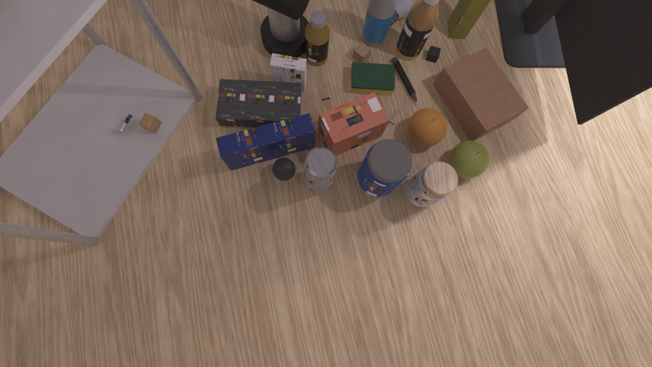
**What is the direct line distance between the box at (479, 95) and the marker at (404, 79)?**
15.8cm

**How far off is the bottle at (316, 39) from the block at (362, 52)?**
11.8cm

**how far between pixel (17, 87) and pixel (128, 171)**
31.0cm

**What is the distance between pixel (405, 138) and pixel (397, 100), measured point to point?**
9.0cm

